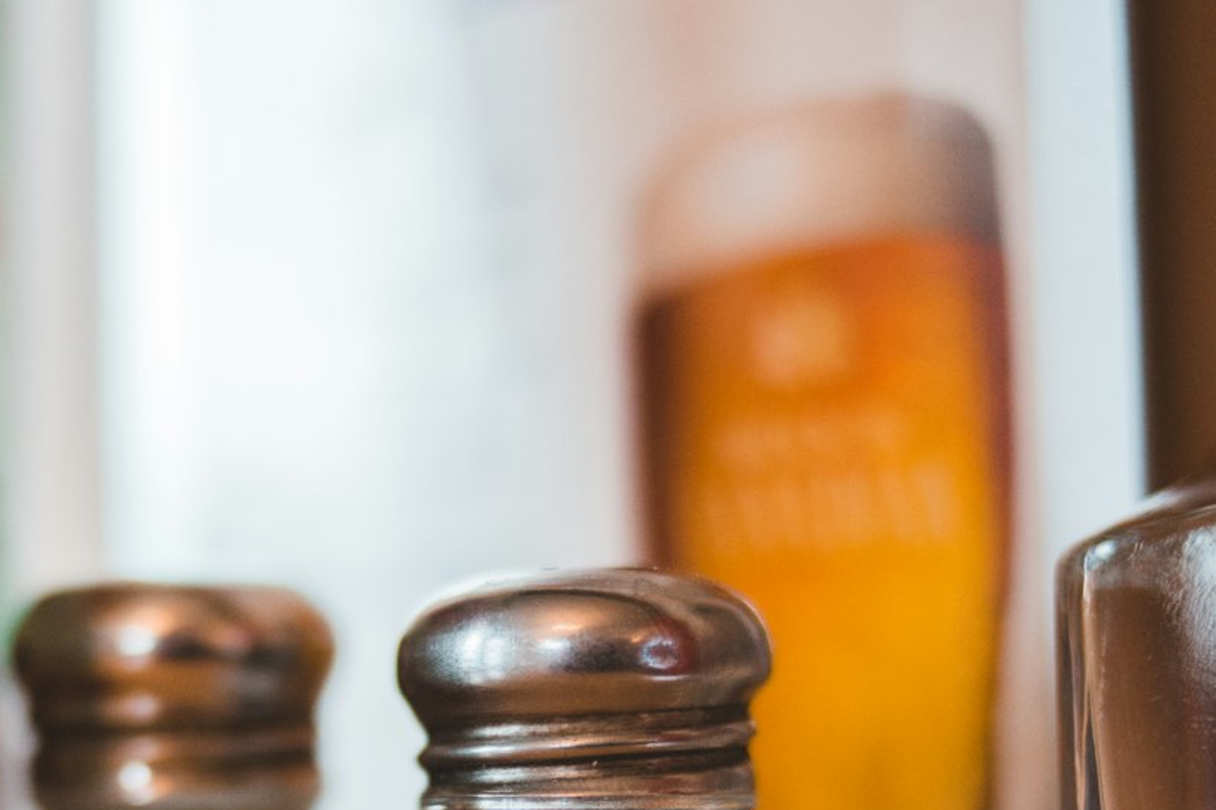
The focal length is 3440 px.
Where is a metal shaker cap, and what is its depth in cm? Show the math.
Pixel: (588, 694)
Edge pixels: (411, 700), (767, 675)
Size in pixels = √((767 - 411)² + (700 - 675)²) = 357 px
Physical size ≈ 3.4 cm
Depth = focal length · physical size / size in pixels = 3440 · 3.4 / 357 = 32.8 cm
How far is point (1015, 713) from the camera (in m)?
0.38
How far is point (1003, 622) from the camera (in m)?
0.38
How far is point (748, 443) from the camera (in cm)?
40.2
